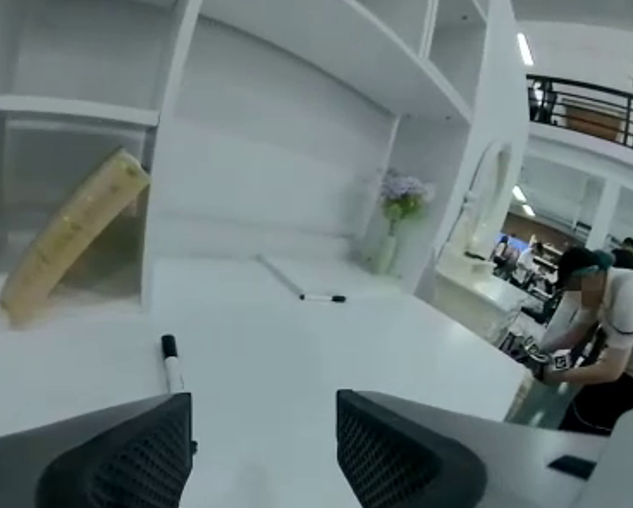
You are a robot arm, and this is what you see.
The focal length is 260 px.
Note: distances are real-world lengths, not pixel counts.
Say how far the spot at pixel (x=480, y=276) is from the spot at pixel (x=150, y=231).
183.7 centimeters
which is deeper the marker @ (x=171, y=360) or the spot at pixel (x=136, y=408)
the marker @ (x=171, y=360)
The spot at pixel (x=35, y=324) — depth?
19.6 centimeters
